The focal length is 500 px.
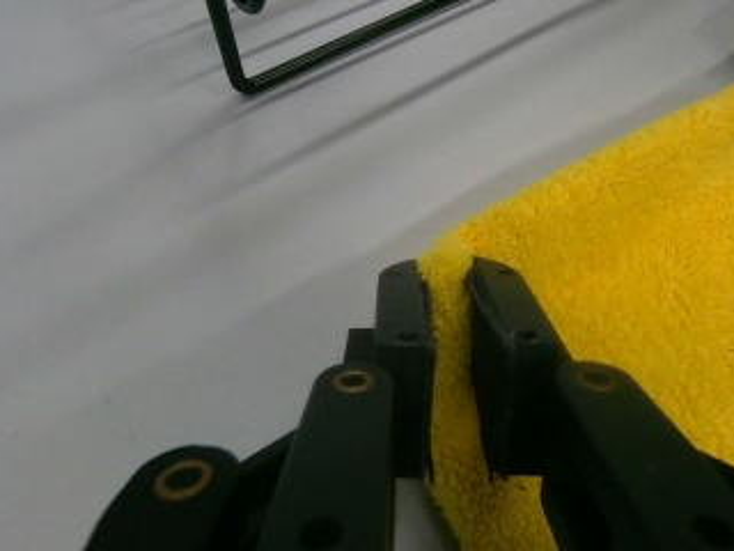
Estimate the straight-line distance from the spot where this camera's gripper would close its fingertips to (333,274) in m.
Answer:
0.027

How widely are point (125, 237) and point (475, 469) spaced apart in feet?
0.316

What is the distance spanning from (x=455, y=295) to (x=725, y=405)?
54 millimetres

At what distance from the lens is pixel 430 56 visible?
6.12 inches

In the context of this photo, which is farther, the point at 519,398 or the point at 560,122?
the point at 560,122

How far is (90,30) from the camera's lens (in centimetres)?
15.0

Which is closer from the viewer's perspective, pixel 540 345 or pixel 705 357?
pixel 540 345

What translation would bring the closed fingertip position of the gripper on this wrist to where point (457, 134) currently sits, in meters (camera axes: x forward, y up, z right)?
(0.030, 0.048, 0.010)

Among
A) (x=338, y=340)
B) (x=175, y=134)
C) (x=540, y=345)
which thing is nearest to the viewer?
(x=540, y=345)

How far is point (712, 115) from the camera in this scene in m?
0.107

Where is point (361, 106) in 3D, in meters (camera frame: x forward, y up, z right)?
(0.145, 0.049, -0.001)

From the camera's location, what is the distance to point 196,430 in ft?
0.346

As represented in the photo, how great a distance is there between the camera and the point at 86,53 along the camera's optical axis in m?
0.146

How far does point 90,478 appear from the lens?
10.1 centimetres

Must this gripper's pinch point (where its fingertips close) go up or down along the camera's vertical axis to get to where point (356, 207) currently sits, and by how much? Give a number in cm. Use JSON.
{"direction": "up", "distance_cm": 2.5}

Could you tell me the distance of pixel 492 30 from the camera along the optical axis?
16.2 centimetres

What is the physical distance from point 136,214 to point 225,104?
0.041 meters

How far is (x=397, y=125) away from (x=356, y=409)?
100 mm

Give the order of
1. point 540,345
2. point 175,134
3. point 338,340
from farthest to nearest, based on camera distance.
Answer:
point 175,134, point 338,340, point 540,345

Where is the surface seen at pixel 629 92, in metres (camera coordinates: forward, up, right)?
(0.155, 0.059, 0.084)

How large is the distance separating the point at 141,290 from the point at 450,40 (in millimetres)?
120

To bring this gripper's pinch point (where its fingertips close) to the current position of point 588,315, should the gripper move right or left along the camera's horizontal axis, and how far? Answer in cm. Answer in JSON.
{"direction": "right", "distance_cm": 2.7}

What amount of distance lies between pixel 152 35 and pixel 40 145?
47 millimetres

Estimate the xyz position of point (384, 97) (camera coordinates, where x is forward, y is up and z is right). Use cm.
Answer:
(14.7, 5.3, 0.5)

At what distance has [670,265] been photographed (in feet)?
0.323

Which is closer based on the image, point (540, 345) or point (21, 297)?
point (540, 345)

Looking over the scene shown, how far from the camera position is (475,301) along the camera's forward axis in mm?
85
